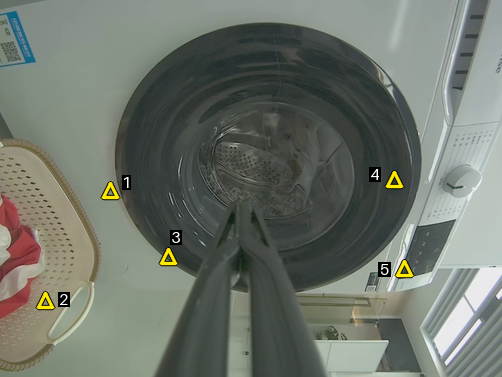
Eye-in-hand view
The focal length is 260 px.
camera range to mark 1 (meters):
0.474
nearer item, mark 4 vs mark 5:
mark 4
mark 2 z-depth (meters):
0.422
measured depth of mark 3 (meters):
0.505
